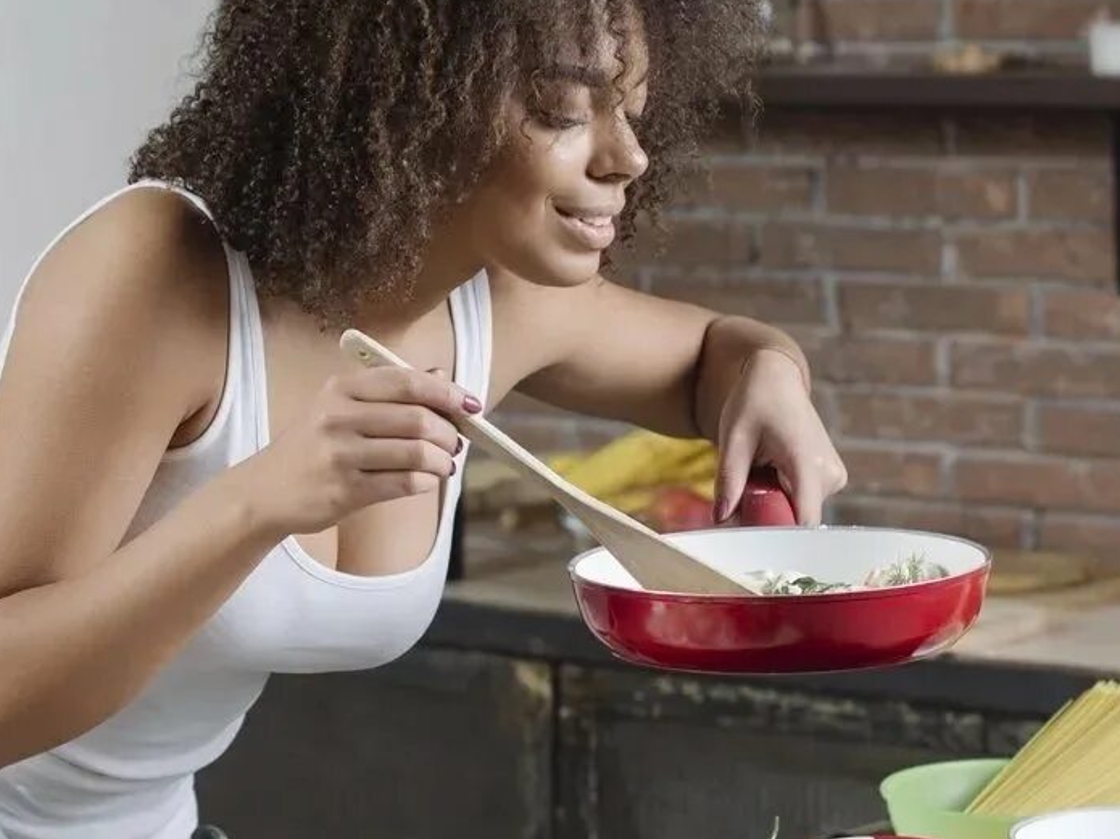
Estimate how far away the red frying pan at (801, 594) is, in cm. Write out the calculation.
Endpoints: (577, 600), (986, 600)
Actual span ~ 26.1 cm
Span in pixels = 986 - 577 = 409 px
Focal length ~ 3910 px
Distance = focal length * actual span / span in pixels = 3910 * 26.1 / 409 = 249.5 cm
